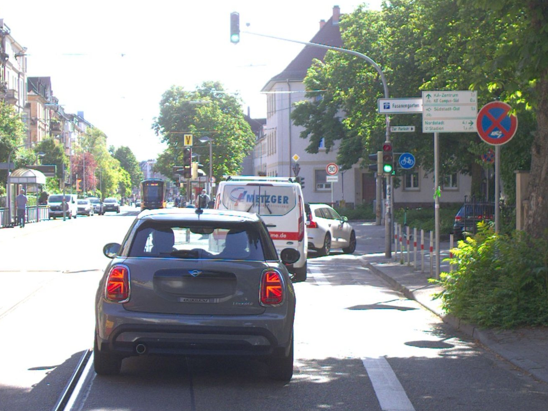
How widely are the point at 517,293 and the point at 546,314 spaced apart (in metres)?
0.45

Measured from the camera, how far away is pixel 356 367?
44.8ft

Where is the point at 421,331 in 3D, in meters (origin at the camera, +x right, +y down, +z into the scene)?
(1.81, 1.54, 17.71)

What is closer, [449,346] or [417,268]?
[449,346]

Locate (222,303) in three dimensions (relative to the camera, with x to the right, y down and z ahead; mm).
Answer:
(-414, 786, 11547)

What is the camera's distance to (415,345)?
1599cm

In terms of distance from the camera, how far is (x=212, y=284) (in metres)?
11.6

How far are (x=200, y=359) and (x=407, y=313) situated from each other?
9647 mm

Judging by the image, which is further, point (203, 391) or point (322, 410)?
point (203, 391)

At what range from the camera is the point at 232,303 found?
1157 centimetres

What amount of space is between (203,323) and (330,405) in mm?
1254

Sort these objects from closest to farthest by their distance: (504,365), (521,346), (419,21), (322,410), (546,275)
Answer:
1. (322,410)
2. (504,365)
3. (521,346)
4. (546,275)
5. (419,21)

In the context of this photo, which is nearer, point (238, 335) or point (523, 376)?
point (238, 335)

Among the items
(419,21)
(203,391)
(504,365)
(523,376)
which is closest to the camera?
(203,391)

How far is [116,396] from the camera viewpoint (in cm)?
1099

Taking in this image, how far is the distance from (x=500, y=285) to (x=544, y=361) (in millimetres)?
3386

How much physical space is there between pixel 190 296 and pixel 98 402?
4.22 feet

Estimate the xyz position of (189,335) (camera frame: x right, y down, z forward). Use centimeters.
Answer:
(-67, 103, 1146)

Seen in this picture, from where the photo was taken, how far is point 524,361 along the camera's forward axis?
14773 mm

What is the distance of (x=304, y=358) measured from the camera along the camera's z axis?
14.1 meters

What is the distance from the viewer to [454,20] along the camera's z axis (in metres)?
47.4

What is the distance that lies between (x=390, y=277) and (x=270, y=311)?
19.0 meters

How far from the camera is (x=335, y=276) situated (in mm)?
30152
